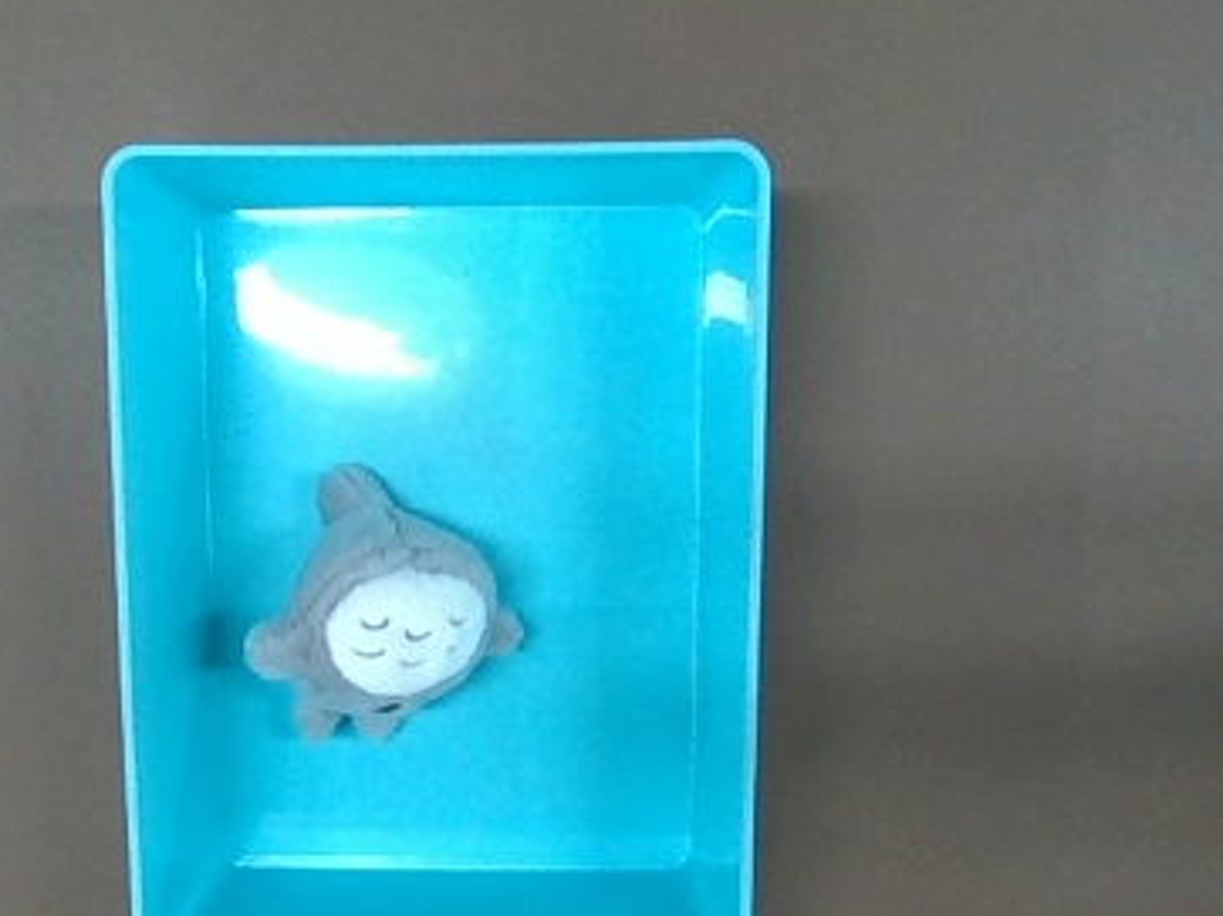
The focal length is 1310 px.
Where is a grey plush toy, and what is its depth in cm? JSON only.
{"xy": [386, 623], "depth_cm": 52.2}
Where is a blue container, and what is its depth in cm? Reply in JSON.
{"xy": [521, 329], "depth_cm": 57.7}
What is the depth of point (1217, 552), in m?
0.587
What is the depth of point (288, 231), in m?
0.572
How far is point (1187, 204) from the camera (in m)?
0.565
